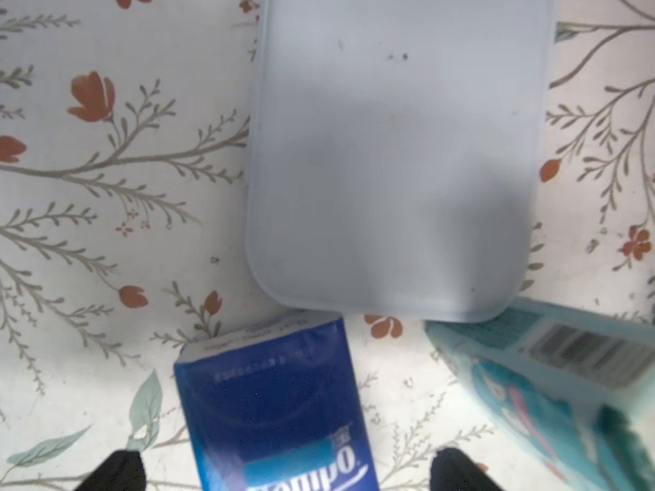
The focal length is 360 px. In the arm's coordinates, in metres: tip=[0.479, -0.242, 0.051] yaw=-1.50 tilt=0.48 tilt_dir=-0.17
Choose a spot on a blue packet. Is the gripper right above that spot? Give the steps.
Blue packet: at (265, 380)
Going straight down, the gripper lands at: (276, 448)
Offset right in the image ≈ -0.003 m
Offset up in the image ≈ 0.018 m
Image right, in the arm's axes = (cos(yaw), sin(yaw)) = (cos(-1.50), sin(-1.50)) = (0.071, -0.997)
Image up, in the arm's axes = (-sin(yaw), cos(yaw)) = (0.997, 0.071)
Move = offset right × image right + offset up × image up = -0.003 × (0.071, -0.997) + 0.018 × (0.997, 0.071) = (0.018, 0.004) m
New position = tip + move = (0.479, -0.242) + (0.018, 0.004) = (0.497, -0.238) m
Distance to move = √(0.018² + 0.004²) = 0.018 m
Lined up (within 0.02 m)? 0.018 < 0.02, so yes
